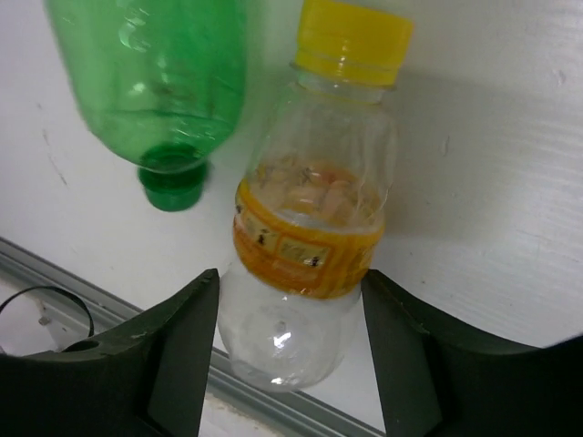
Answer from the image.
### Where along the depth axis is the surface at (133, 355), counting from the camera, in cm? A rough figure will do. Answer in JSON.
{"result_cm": 7}

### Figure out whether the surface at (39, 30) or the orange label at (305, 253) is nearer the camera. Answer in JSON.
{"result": "orange label at (305, 253)"}

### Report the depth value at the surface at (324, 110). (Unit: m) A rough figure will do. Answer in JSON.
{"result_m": 0.11}

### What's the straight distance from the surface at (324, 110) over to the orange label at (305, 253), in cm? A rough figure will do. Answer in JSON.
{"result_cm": 5}

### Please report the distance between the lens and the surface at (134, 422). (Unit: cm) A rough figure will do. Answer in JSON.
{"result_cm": 7}

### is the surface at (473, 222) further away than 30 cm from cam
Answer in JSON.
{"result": false}

